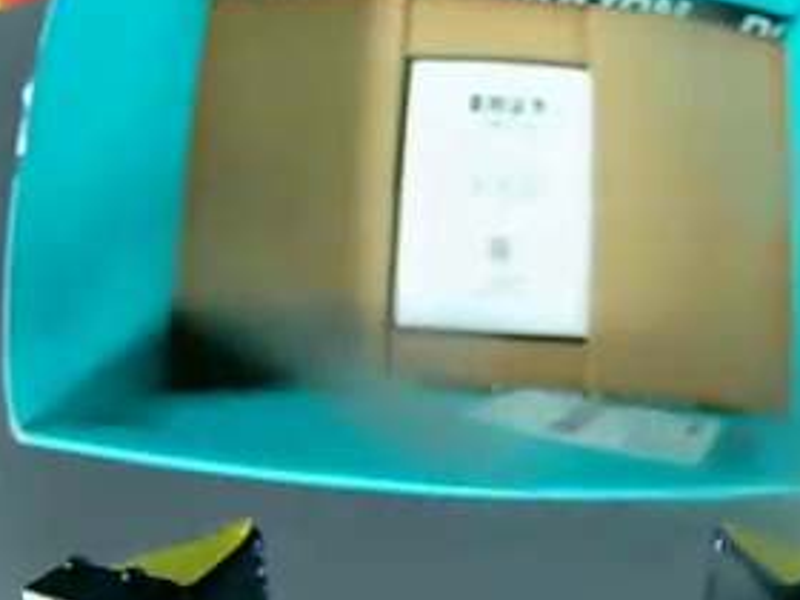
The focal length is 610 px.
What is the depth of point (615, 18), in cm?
34.1
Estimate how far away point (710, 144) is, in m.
0.344
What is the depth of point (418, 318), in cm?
34.9
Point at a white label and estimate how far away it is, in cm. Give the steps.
Pixel: (492, 190)
Edges: (398, 193), (592, 200)
Apparent size = √((592 - 398)² + (200 - 193)²) = 194 px
Actual size ≈ 11.4 cm
Depth = focal length × actual size / apparent size = 610 × 11.4 / 194 = 35.8 cm
